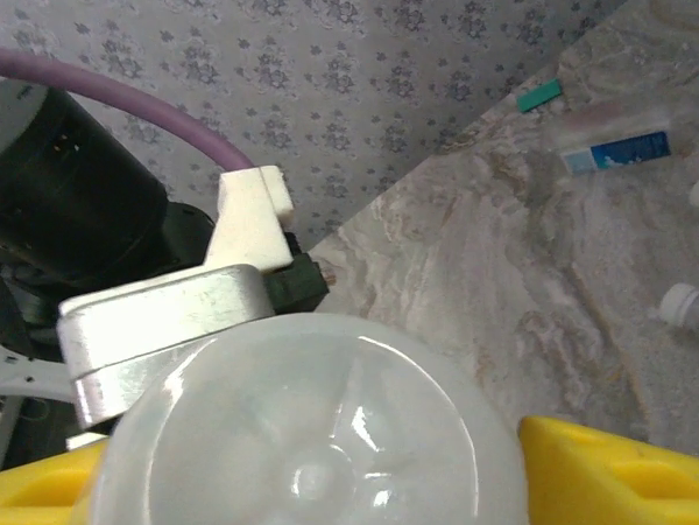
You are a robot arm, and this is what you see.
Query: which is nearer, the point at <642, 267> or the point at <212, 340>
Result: The point at <212, 340>
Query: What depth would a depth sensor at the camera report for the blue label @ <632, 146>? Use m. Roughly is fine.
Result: 0.42 m
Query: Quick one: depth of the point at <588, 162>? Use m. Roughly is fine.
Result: 0.45 m
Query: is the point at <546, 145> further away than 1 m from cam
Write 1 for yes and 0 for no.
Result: 0
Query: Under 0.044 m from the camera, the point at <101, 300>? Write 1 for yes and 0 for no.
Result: 0
